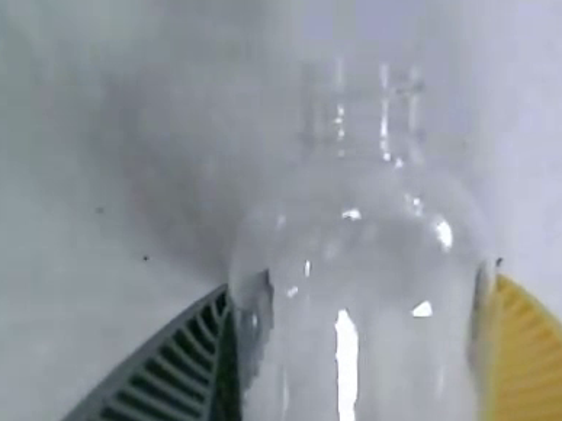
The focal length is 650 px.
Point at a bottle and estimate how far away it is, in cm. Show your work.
Position in the image: (359, 275)
Endpoints: (230, 282), (491, 282)
Apparent size = 491 - 230 = 261 px
Actual size ≈ 5.6 cm
Depth = focal length * actual size / apparent size = 650 * 5.6 / 261 = 13.9 cm
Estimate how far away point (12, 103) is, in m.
0.112
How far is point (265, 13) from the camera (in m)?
0.118
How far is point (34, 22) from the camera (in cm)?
11.1
